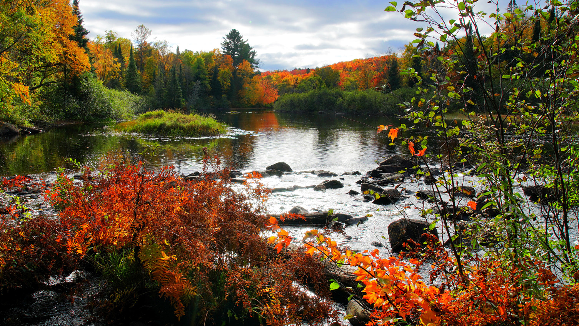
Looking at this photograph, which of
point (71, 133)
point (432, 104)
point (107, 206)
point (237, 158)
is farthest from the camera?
point (71, 133)

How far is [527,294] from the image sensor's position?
2.47 m

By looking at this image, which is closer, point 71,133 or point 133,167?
point 133,167

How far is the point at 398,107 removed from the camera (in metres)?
3.20

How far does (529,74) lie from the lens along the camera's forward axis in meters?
3.69

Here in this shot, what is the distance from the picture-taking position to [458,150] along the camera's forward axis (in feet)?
10.4

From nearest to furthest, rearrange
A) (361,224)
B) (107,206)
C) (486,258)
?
(486,258) → (107,206) → (361,224)

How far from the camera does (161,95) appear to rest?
6029 centimetres

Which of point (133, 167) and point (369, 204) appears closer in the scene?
point (133, 167)

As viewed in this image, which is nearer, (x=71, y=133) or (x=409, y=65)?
(x=409, y=65)

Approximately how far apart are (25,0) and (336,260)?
120ft

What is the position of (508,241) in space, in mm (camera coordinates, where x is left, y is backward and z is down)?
(-1785, -3262, 650)

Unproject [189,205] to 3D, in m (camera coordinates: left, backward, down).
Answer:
(1.39, -5.06, 0.59)

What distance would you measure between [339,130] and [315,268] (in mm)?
31484

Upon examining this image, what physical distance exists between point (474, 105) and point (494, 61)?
506 millimetres

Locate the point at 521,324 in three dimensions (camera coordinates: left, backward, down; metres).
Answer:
(-1.39, -2.40, 0.98)

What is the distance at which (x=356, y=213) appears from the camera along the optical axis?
10.2m

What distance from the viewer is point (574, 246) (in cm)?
264

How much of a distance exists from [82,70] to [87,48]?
66.6 ft

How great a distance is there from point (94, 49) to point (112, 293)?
6297cm

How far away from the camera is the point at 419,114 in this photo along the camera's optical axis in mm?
3194

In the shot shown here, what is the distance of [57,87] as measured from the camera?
3668 cm

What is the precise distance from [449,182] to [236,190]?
962cm
